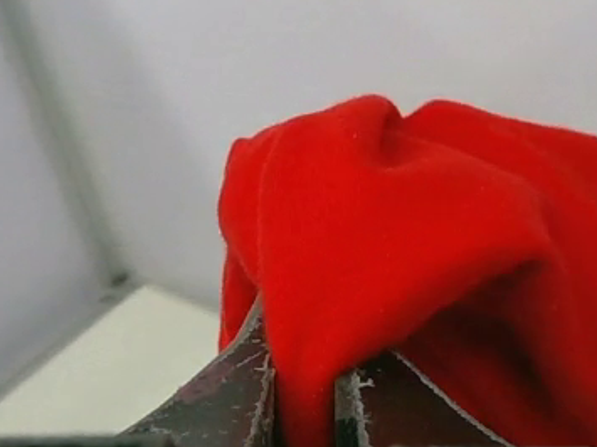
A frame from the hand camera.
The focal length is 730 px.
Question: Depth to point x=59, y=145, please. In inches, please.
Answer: 40.7in

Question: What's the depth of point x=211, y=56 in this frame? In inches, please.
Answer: 29.5in

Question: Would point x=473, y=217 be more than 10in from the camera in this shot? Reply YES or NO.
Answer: NO

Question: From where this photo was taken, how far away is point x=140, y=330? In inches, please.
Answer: 40.4in

